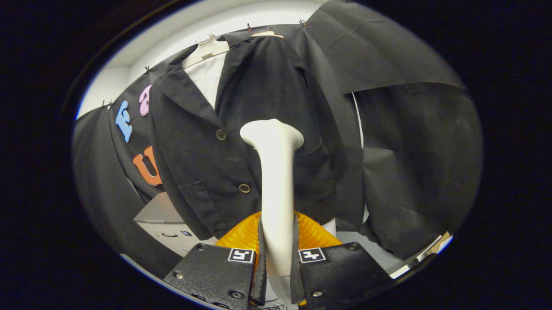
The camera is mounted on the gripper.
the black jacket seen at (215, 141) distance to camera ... 25.7 cm
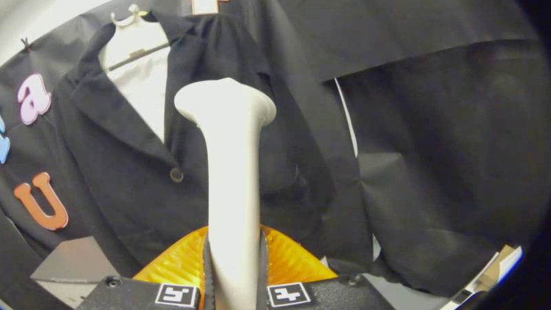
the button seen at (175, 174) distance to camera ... 31.1 cm
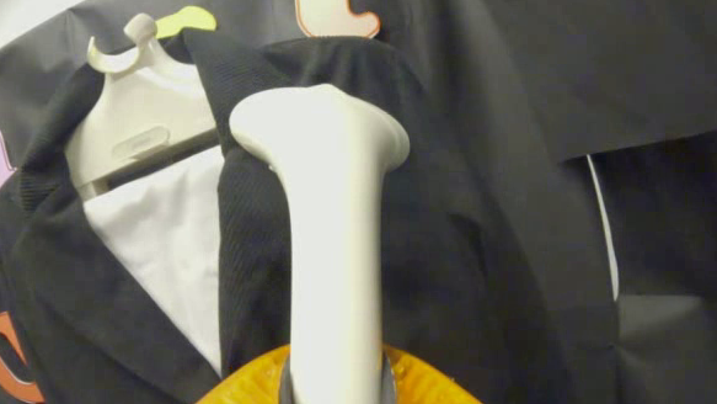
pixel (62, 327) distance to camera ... 22.6 cm
